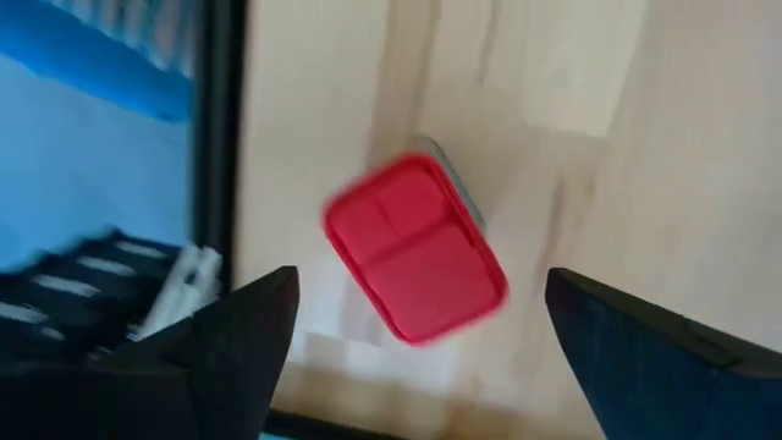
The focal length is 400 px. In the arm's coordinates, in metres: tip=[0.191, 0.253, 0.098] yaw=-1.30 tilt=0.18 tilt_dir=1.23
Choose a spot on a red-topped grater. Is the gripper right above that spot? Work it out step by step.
Red-topped grater: pixel (416, 248)
Spot straight below the gripper: (432, 250)
Error right in the picture ≈ -0.006 m
Error up in the picture ≈ 0.001 m
Picture right, in the arm's axes = (cos(yaw), sin(yaw)) = (cos(-1.30), sin(-1.30)) = (0.267, -0.964)
Picture up, in the arm's axes = (-sin(yaw), cos(yaw)) = (0.964, 0.267)
Move = error right × picture right + error up × picture up = -0.006 × (0.267, -0.964) + 0.001 × (0.964, 0.267) = (-0.001, 0.006) m
Target = tip + move = (0.191, 0.253) + (-0.001, 0.006) = (0.190, 0.259) m
Distance to move = √((-0.001)² + 0.006²) = 0.006 m
Lined up (within 0.02 m)? 0.006 < 0.02, so yes
